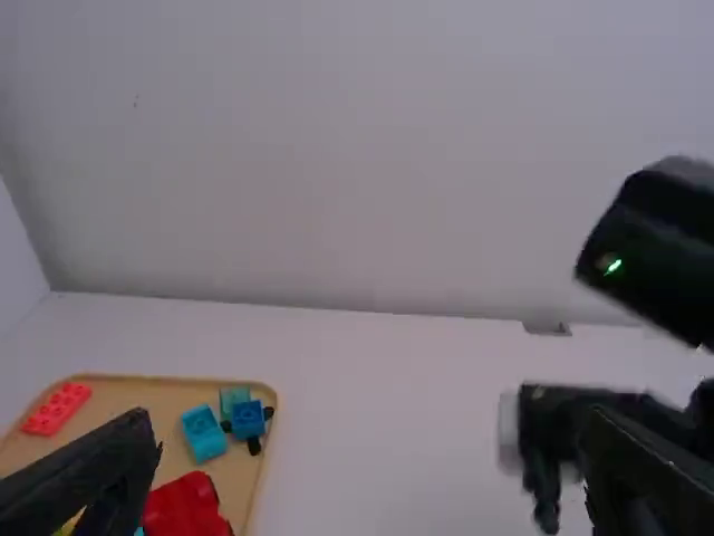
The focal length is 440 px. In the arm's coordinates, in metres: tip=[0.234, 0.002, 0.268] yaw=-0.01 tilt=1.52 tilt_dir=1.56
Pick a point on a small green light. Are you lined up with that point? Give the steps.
Small green light: pixel (611, 266)
Going straight down, the gripper lands: below the image
Error right in the image: about 0.111 m
Error up in the image: about 0.107 m
Image right, in the arm's axes = (cos(yaw), sin(yaw)) = (cos(-0.01), sin(-0.01)) = (1.000, -0.010)
Image up, in the arm's axes = (-sin(yaw), cos(yaw)) = (0.010, 1.000)
Move = error right * image right + error up * image up = 0.111 * (1.000, -0.010) + 0.107 * (0.010, 1.000) = (0.112, 0.106) m
New position = tip + move = (0.234, 0.002) + (0.112, 0.106) = (0.346, 0.108) m
Distance to move = sqrt(0.112^2 + 0.106^2) = 0.154 m
Lined up (within 0.02 m)? 0.154 >= 0.02, so no
